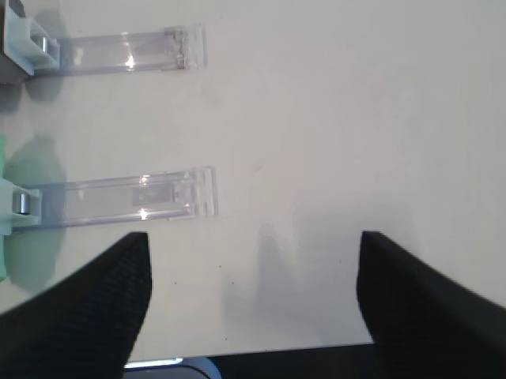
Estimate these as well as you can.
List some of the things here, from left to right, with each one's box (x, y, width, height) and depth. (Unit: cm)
black and white object: [0, 0, 60, 84]; 28.5 cm
green and white object: [0, 135, 41, 146]; 25.9 cm
clear plastic strip: [22, 167, 195, 62]; 29.2 cm
clear plastic strip: [36, 24, 171, 53]; 32.4 cm

